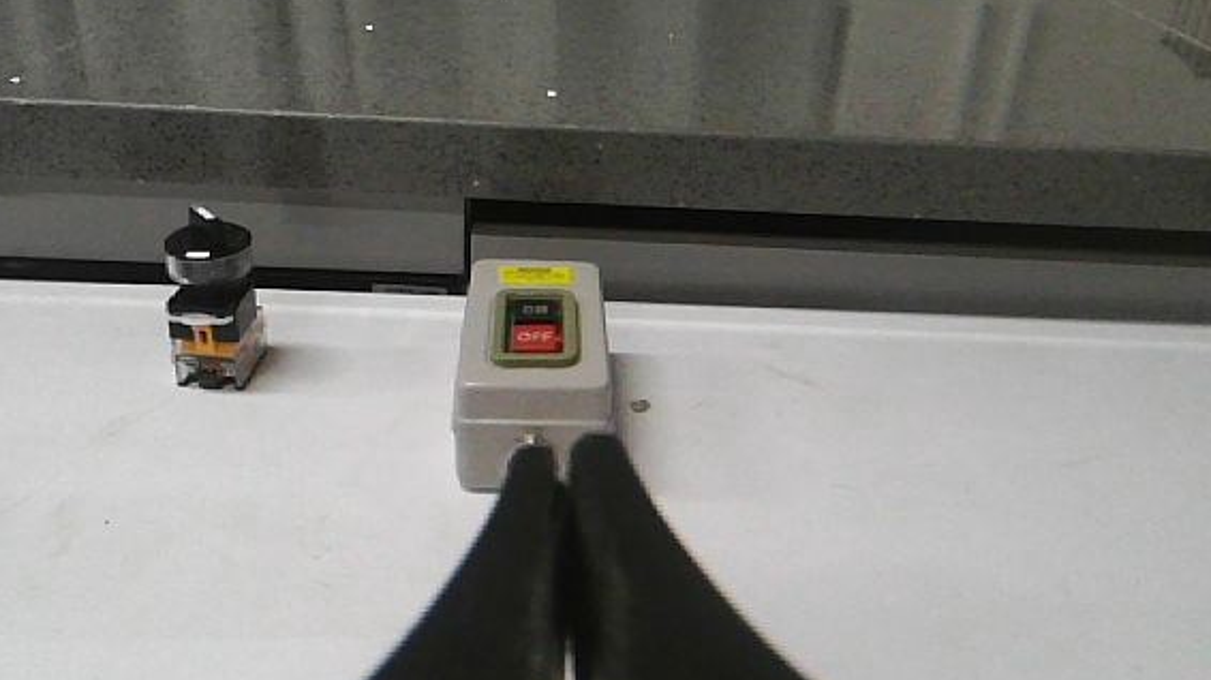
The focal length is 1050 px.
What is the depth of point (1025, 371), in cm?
50.0
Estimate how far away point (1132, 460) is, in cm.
43.9
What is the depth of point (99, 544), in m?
0.368
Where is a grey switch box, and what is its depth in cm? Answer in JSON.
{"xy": [533, 375], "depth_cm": 38.6}
